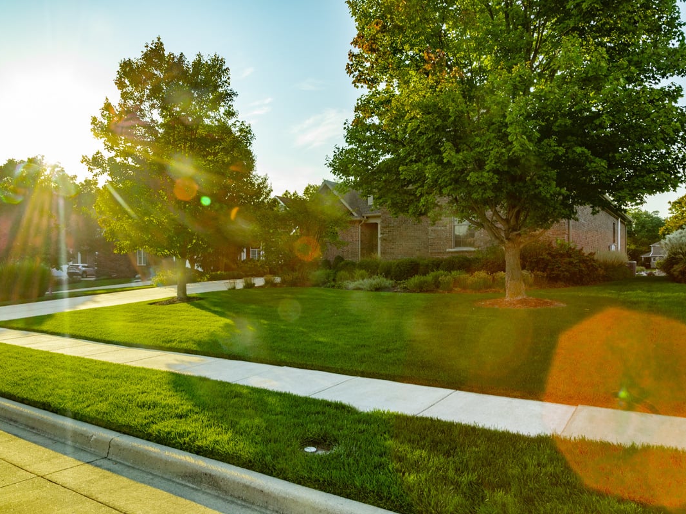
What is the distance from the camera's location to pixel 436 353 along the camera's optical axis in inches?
289

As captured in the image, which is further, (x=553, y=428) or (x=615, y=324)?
(x=615, y=324)

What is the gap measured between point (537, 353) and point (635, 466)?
378cm

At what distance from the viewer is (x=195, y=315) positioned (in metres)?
12.7

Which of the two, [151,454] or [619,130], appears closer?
[151,454]

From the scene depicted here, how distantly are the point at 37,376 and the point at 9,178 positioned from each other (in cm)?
3707

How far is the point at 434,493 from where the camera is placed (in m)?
3.08

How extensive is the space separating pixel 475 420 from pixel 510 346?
3.29m

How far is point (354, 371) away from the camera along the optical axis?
21.6 feet

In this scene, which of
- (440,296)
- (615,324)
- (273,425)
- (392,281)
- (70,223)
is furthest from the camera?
(70,223)

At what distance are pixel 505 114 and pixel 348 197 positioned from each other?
20902 mm

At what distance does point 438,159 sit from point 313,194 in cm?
1282

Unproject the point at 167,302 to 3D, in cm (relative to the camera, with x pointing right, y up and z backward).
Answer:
(-609, -157, -1620)

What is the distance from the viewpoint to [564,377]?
233 inches

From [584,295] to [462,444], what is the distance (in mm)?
11159

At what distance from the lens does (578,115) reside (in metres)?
9.39

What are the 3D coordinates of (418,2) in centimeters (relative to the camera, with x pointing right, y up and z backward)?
(168, 567, -1043)

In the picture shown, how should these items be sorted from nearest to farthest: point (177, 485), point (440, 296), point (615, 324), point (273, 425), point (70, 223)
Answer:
1. point (177, 485)
2. point (273, 425)
3. point (615, 324)
4. point (440, 296)
5. point (70, 223)

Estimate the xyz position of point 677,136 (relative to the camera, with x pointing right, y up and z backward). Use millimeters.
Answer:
(6868, 2471, -9654)

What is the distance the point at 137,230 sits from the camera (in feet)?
49.6

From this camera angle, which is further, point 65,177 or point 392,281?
point 65,177

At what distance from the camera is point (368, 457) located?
3.69 m

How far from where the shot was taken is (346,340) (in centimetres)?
856
